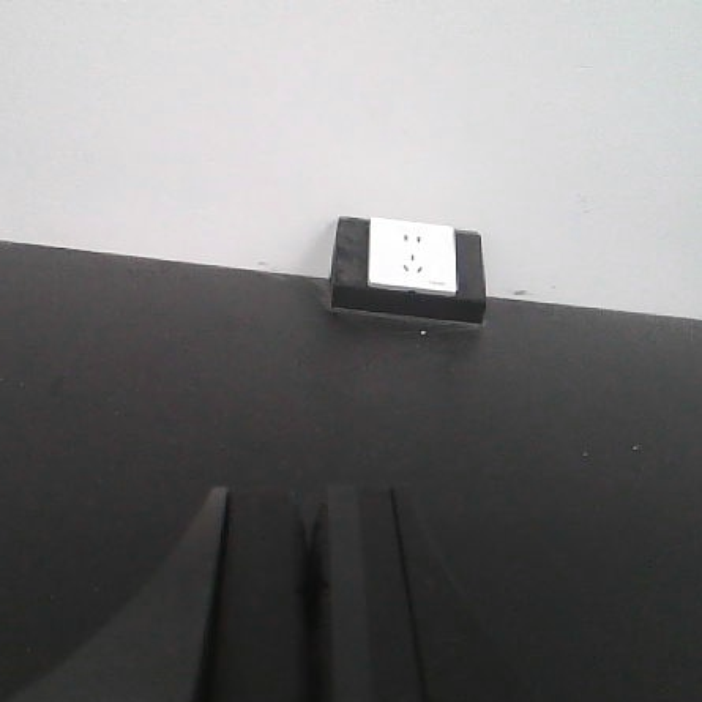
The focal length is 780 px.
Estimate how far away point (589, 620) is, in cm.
37.3
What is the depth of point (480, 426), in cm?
54.8
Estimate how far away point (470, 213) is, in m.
0.793
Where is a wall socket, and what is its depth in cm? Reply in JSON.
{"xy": [414, 256], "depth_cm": 75.4}
